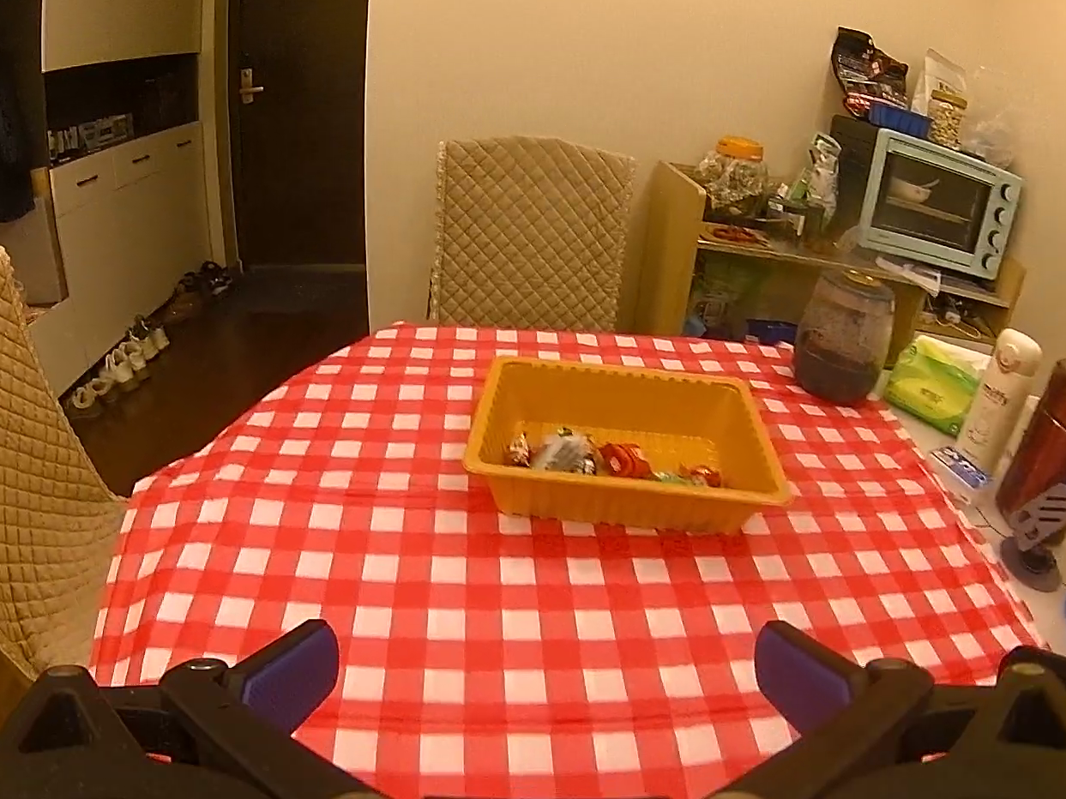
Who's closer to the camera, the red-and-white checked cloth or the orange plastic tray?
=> the red-and-white checked cloth
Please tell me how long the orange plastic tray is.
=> ~27.5 cm
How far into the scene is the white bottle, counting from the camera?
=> ~62.2 cm
